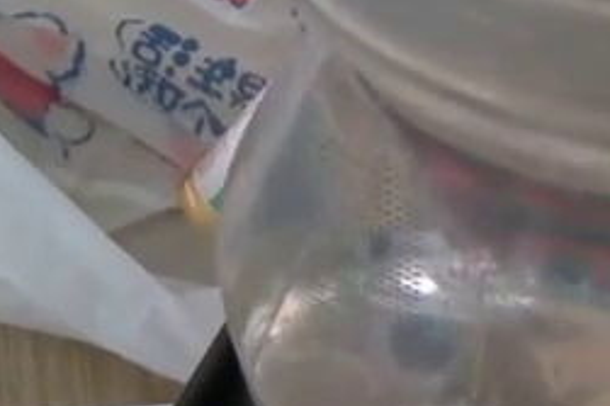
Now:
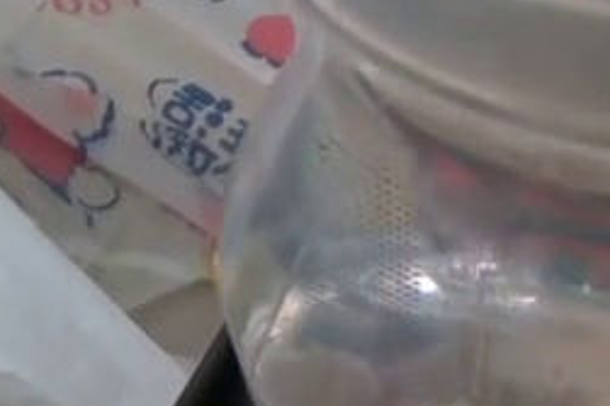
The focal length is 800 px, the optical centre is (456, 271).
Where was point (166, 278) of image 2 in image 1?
[141, 205]
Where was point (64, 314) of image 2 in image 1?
[44, 228]
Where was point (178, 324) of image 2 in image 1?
[154, 245]
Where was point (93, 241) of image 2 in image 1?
[69, 171]
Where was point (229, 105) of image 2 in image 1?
[195, 45]
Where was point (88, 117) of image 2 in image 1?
[60, 57]
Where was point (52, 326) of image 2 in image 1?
[34, 239]
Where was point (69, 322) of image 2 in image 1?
[49, 235]
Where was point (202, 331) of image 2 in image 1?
[175, 254]
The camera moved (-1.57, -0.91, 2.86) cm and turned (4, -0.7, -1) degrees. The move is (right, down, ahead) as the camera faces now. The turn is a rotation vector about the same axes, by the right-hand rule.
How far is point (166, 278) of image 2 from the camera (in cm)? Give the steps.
Same point in image 1: (141, 205)
Lens distortion: small
Without the rotation = (141, 205) rotated by (-4, 0.7, 1) degrees = (154, 256)
Parallax in y = 256 − 278 = -22 px
Pixels from centre = 256 − 271 = -15 px
Depth = (focal length × move down − pixels from centre × move ahead) ÷ parallax = (800 × (-0.91) − (-15) × 2.86) ÷ (-22) = (-728 − (-42.9)) ÷ (-22) = -685.1 ÷ (-22) = 31.1 cm
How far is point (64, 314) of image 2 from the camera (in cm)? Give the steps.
Same point in image 1: (44, 228)
Lens distortion: small
Without the rotation = (44, 228) rotated by (-4, 0.7, 1) degrees = (57, 277)
Parallax in y = 277 − 314 = -37 px
Pixels from centre = 277 − 271 = 6 px
Depth = (focal length × move down − pixels from centre × move ahead) ÷ parallax = (800 × (-0.91) − 6 × 2.86) ÷ (-37) = (-728 − 17.16) ÷ (-37) = -745.16 ÷ (-37) = 20.1 cm
